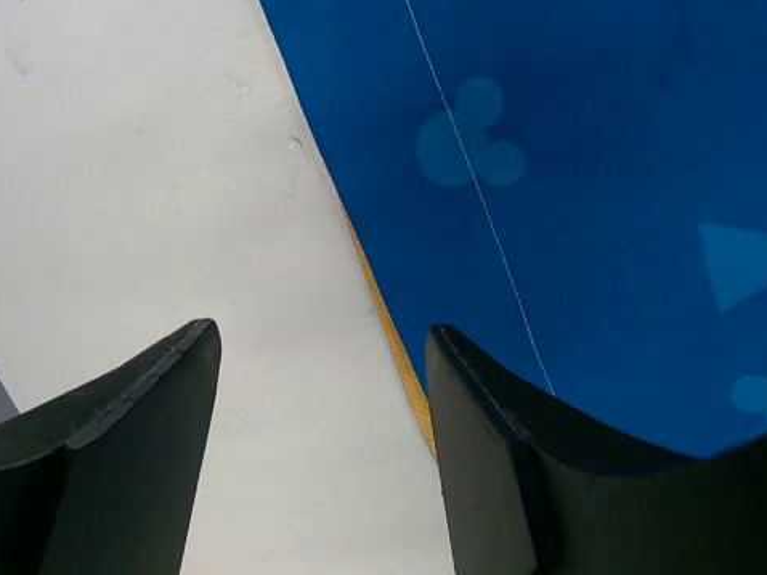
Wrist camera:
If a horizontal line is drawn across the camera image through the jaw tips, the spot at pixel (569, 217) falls above it.
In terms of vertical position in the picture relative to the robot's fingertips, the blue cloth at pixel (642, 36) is further up.
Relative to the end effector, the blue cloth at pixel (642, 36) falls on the right.
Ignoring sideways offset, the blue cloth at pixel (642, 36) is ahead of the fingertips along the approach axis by 0.08 m.
